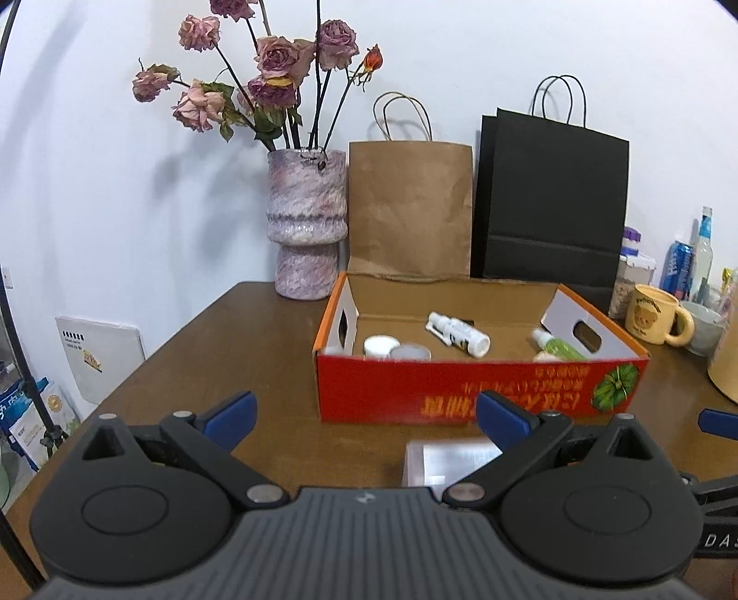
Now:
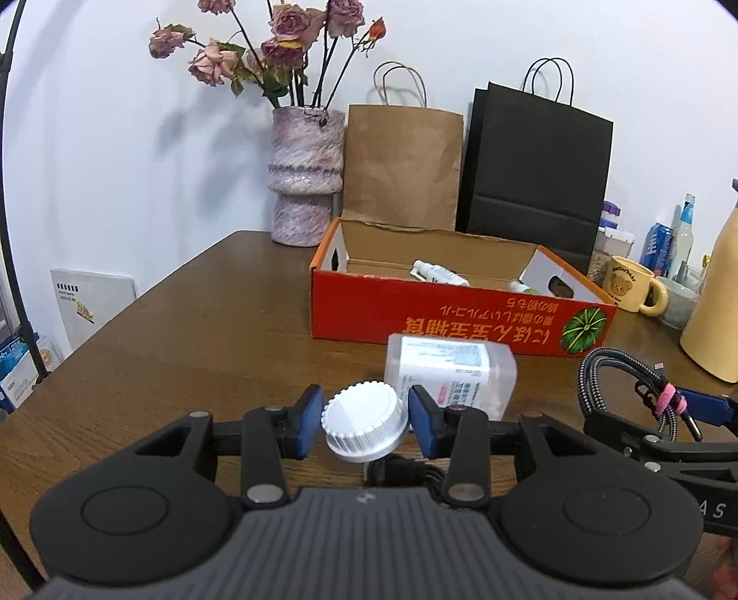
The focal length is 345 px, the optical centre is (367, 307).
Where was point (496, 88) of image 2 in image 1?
[505, 115]
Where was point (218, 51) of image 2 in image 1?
[202, 93]
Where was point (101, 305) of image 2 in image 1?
[107, 354]
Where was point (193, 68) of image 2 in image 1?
[177, 114]
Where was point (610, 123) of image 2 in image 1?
[626, 143]
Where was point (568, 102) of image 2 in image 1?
[582, 123]
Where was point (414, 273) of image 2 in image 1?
[429, 327]
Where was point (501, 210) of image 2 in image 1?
[518, 249]
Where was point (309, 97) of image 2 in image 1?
[305, 137]
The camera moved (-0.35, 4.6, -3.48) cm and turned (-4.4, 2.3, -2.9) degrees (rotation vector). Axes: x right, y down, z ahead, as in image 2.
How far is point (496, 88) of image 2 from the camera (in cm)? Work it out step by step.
In image 1: (505, 115)
Lens distortion: too large to triangulate
Depth: about 45.6 cm
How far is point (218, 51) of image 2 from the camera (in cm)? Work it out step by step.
In image 1: (202, 93)
Lens distortion: too large to triangulate
Depth: about 36.0 cm
